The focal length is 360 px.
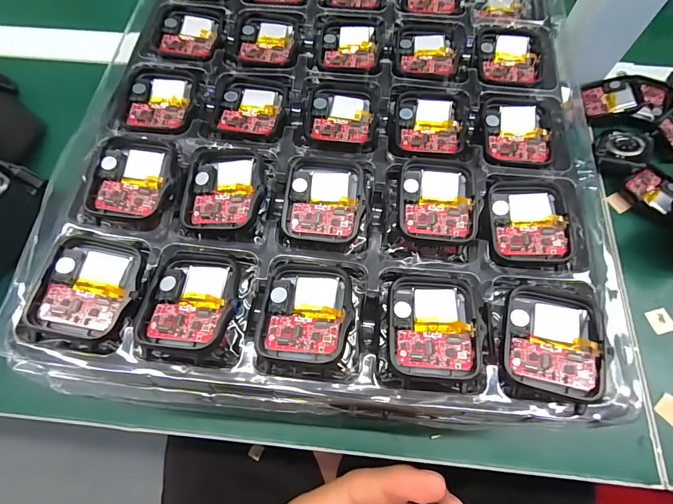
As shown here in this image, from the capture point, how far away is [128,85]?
0.204 meters

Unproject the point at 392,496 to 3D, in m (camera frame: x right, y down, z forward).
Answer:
(0.025, 0.109, 0.161)

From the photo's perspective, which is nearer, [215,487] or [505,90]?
[505,90]

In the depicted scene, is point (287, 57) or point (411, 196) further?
point (287, 57)

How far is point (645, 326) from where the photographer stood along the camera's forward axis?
0.242 meters

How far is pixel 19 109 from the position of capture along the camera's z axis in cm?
31.8

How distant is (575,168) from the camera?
0.603ft

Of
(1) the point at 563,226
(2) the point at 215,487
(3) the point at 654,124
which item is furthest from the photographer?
(2) the point at 215,487

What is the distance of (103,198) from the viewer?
6.88 inches

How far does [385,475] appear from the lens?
0.543 ft

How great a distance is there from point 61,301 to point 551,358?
0.203m

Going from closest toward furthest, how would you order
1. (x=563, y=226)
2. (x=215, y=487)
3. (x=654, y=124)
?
(x=563, y=226) < (x=654, y=124) < (x=215, y=487)

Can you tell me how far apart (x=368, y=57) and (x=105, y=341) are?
0.667 ft

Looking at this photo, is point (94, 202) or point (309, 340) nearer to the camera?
point (309, 340)

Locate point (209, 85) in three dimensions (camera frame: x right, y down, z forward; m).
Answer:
(-0.073, -0.096, 0.208)

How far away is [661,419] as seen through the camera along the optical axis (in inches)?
8.64

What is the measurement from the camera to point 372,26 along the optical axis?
228 mm

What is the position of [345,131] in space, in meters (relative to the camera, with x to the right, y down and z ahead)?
(0.005, -0.065, 0.195)

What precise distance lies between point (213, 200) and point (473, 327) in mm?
132

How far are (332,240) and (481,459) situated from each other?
16.0 cm

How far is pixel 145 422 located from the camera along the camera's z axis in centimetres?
22.8

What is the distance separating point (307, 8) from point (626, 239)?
10.98 inches

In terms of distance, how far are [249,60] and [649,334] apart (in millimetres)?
312
